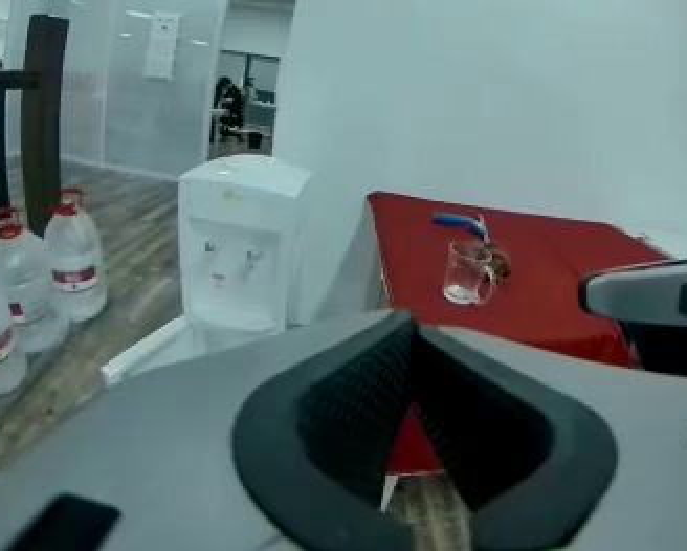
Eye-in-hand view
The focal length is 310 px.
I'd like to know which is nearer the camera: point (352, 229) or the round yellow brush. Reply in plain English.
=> I don't see any round yellow brush in this image.
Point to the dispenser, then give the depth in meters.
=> (239, 246), 0.829m
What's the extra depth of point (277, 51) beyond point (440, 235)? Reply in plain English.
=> I'd say 3.303m.
